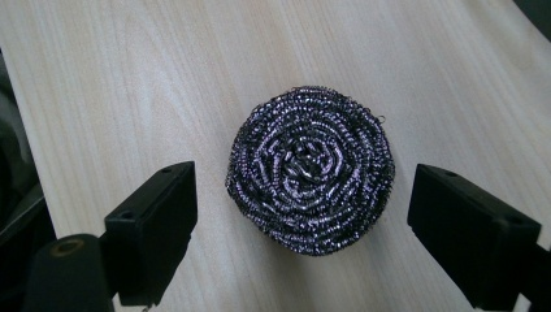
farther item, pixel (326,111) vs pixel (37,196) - pixel (37,196)
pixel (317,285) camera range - 0.126 metres
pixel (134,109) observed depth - 0.137 metres
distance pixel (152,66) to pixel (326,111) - 0.093 metres
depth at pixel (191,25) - 0.137 metres
